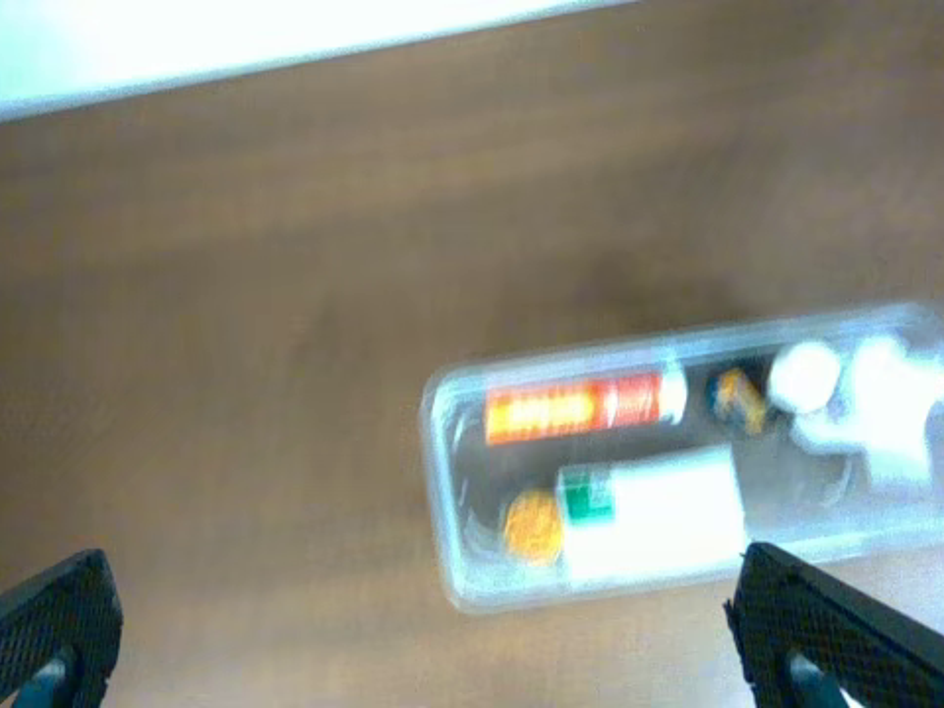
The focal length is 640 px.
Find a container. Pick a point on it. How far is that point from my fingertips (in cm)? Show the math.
Where the fingertips would meet: pixel (427, 582), depth ≈ 9.5 cm
Container: pixel (651, 490), depth ≈ 43.9 cm
Ahead = object depth − fingertip depth = 43.9 − 9.5 = 34.4 cm
Right of the fingertips ≈ 15.2 cm
Down from the fingertips ≈ 5.9 cm
Straight-line distance = √(ahead² + right² + down²) = √(34.4² + 15.2² + 5.9²) = 38.1 cm
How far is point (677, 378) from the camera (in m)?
0.455
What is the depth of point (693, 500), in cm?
43.7
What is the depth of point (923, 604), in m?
0.443
